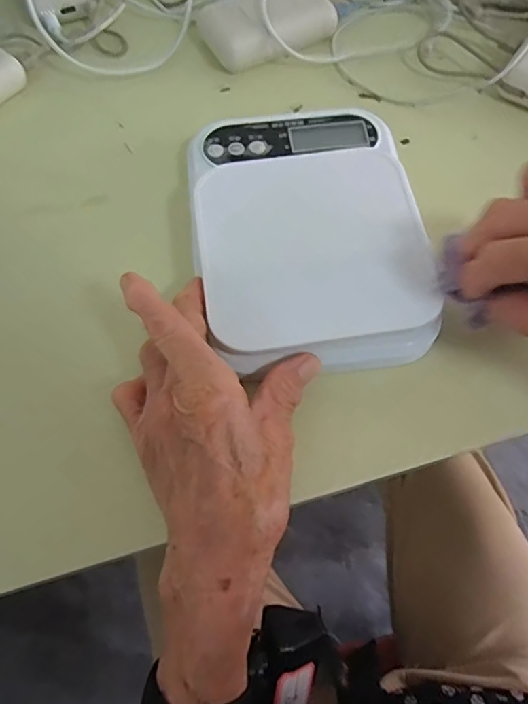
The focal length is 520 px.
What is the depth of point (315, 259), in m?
0.32
